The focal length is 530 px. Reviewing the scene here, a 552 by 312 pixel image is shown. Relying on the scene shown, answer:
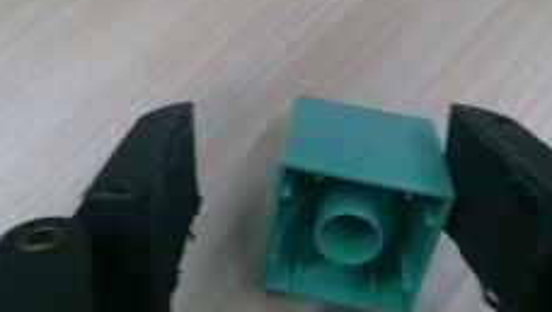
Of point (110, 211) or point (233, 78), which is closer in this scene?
point (110, 211)

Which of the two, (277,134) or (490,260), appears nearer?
(490,260)

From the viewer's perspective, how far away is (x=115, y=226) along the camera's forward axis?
0.07m

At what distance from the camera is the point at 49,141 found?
0.13 meters

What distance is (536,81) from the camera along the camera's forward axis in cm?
13.2

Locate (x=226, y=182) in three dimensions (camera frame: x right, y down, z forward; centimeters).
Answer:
(-1.2, 0.6, 12.4)

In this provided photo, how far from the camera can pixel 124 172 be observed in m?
0.07

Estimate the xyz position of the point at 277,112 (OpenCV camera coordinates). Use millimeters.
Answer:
(0, -11, 129)

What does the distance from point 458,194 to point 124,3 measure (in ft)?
0.32

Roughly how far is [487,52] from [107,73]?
0.321ft

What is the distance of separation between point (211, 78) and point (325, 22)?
0.110ft

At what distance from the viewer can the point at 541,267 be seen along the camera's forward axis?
0.228ft

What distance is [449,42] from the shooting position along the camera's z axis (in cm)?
13.5

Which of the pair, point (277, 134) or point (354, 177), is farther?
point (277, 134)

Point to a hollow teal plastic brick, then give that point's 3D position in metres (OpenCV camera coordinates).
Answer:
(357,211), at (0.013, 0.009, 0.084)

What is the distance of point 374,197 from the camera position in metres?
0.09

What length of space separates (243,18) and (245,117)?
28 mm

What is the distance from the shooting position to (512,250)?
0.07 meters
